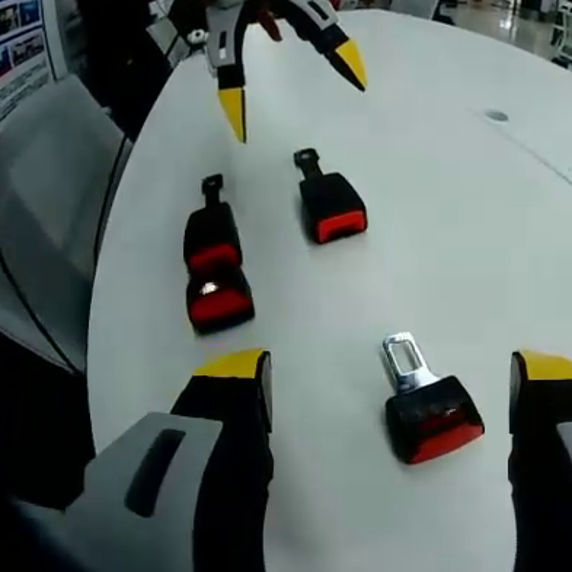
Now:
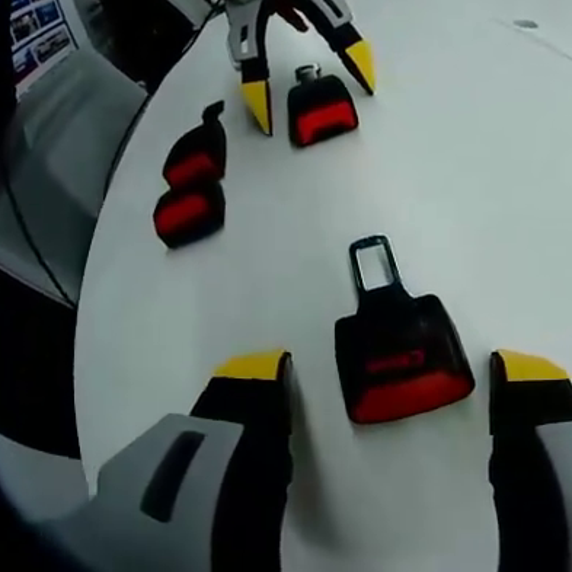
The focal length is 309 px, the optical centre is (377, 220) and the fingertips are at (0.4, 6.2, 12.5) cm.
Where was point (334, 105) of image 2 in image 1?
[351, 215]
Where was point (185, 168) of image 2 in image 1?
[207, 256]
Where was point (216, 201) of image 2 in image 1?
[245, 292]
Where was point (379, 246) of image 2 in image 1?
[406, 342]
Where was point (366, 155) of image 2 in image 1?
[375, 258]
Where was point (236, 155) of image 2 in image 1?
[248, 239]
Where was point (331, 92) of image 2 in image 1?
[340, 194]
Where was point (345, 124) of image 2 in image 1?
[356, 227]
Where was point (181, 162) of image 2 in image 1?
[202, 250]
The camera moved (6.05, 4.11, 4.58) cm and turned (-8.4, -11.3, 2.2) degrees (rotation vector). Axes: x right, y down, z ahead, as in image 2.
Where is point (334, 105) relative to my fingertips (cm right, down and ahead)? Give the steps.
Match in image 1: (351, 215)
Lens distortion: small
With the camera's turn undone = (351, 215) rotated by (8.4, 11.3, -2.2) degrees = (411, 169)
Shift in x = 411 − 334 = 77 px
Pixels from centre = 411 − 377 = 34 px
Depth = (focal length × move right − pixels from centre × move ahead) ÷ shift = (309 × 6.05 − 34 × 4.58) ÷ 77 = (1869.45 − 155.72) ÷ 77 = 1713.73 ÷ 77 = 22.3 cm
Right of the camera ≈ -3.3 cm
Down from the camera ≈ -8.7 cm
From the fingertips = (right, down, depth) − fingertips = (-3.3, -8.7, 22.3) − (0.4, 6.2, 12.5) = (-3.7, -14.9, 9.8) cm
Would the fingertips close on that exact spot? no
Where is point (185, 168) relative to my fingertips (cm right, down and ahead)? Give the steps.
Match in image 1: (207, 256)
Lens distortion: too large to triangulate
Depth by eye ≈ 20.6 cm
Right of the camera ≈ -15.1 cm
Down from the camera ≈ -4.1 cm
From the fingertips = (right, down, depth) − fingertips = (-15.1, -4.1, 20.6) − (0.4, 6.2, 12.5) = (-15.5, -10.3, 8.1) cm
Would the fingertips close on that exact spot? no
